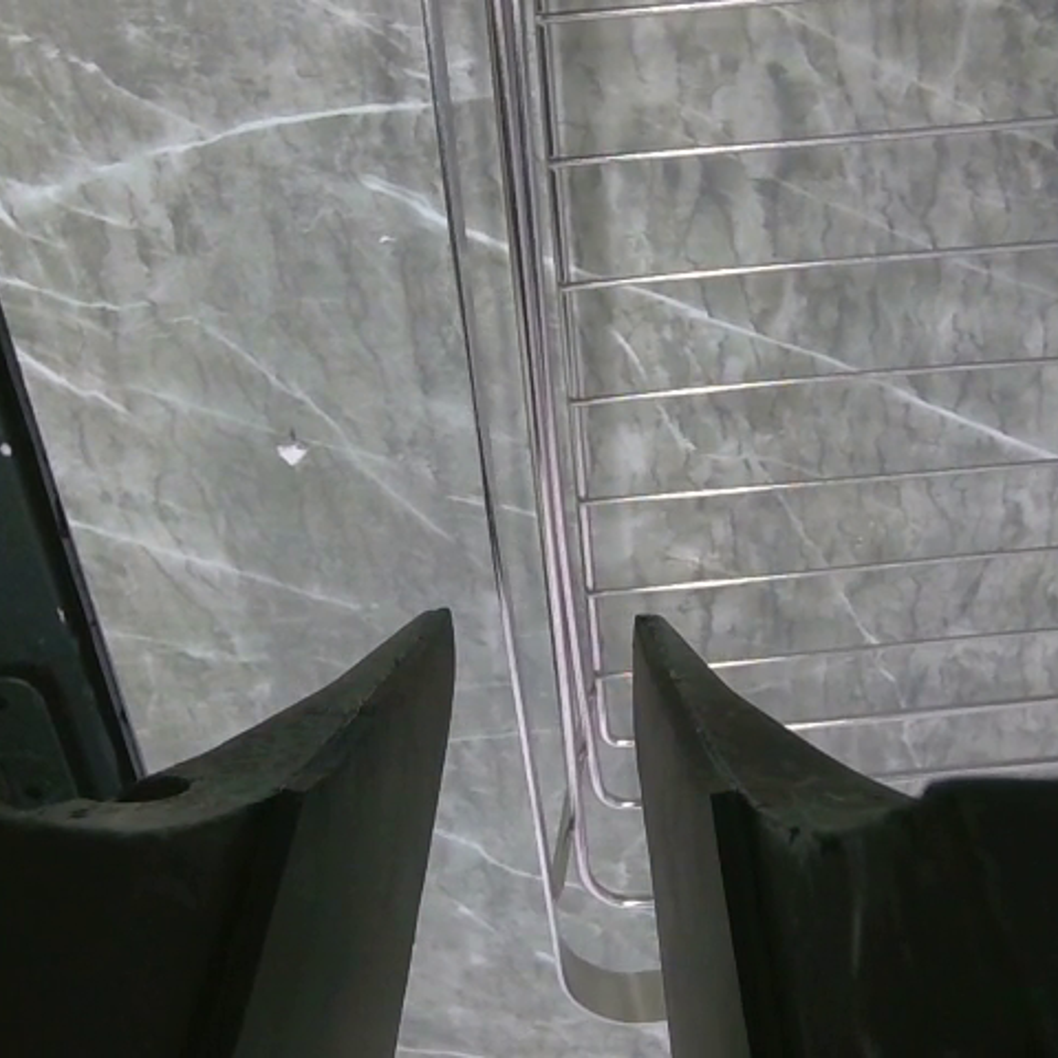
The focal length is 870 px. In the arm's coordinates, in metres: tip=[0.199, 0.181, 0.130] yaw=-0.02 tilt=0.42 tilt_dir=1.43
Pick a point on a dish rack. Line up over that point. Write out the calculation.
Dish rack: pixel (957, 552)
Spot straight below the gripper: (535, 406)
Offset right in the picture ≈ 0.139 m
Offset up in the picture ≈ -0.054 m
Picture right, in the arm's axes = (cos(yaw), sin(yaw)) = (cos(-0.02), sin(-0.02)) = (1.000, -0.020)
Picture up, in the arm's axes = (-sin(yaw), cos(yaw)) = (0.020, 1.000)
Move = offset right · picture right + offset up · picture up = 0.139 · (1.000, -0.020) + (-0.054) · (0.020, 1.000) = (0.138, -0.057) m
Target = tip + move = (0.199, 0.181) + (0.138, -0.057) = (0.337, 0.124) m
Distance to move = √(0.138² + (-0.057)²) = 0.149 m
Lined up already (within 0.02 m)? 0.149 ≥ 0.02, so no
